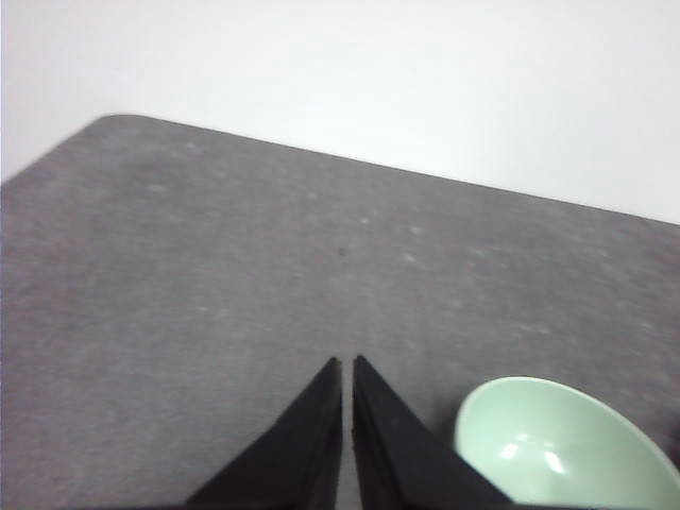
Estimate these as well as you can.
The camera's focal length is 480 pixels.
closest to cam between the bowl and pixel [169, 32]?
The bowl sits closer.
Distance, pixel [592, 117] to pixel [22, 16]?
About 804 millimeters.
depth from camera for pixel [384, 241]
555 millimeters, roughly.
